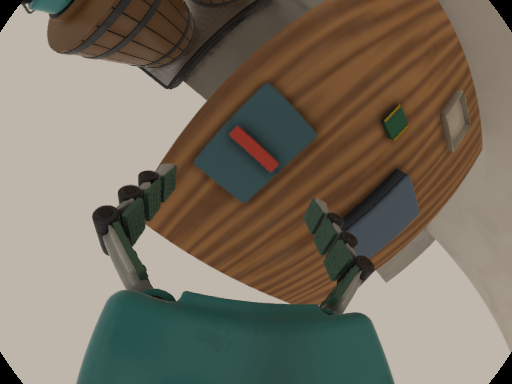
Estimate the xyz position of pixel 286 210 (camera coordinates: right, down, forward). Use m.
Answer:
(0.060, 0.037, 0.355)

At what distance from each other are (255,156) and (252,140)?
0.084ft

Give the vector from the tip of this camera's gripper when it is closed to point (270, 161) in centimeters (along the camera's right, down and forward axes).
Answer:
(3.2, -4.9, 13.1)

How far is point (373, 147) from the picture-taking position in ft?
0.97

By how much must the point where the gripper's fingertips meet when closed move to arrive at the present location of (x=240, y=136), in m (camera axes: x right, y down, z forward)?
(-0.013, -0.083, 0.110)

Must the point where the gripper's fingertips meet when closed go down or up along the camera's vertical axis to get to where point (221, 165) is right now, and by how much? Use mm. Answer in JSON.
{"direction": "up", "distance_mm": 45}

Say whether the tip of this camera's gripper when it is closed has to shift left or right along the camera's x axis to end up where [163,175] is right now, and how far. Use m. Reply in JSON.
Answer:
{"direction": "left", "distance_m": 0.055}

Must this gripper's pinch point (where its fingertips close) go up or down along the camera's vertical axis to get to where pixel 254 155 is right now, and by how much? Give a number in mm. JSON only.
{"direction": "up", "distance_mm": 57}

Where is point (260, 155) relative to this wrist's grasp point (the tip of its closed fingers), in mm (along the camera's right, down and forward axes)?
(17, -57, 126)

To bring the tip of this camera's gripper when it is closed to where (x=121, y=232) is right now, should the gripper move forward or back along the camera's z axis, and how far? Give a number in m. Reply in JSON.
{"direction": "back", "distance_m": 0.087}

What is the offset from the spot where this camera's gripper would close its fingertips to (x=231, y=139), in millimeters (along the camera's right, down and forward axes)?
(-29, -83, 124)

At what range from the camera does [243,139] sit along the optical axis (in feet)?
0.86

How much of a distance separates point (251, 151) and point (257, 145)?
0.01 meters

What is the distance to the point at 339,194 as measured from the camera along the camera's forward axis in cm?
34.3

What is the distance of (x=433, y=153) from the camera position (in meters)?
0.30

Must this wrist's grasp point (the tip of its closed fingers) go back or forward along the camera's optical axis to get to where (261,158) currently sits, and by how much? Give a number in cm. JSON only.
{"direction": "forward", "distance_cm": 12.8}

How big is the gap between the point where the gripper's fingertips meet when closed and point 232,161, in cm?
15.3

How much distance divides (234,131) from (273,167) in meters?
0.08

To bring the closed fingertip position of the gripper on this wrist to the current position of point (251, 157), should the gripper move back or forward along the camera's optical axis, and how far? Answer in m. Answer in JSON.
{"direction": "forward", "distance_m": 0.140}

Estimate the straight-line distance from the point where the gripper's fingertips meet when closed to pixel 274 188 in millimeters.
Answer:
187
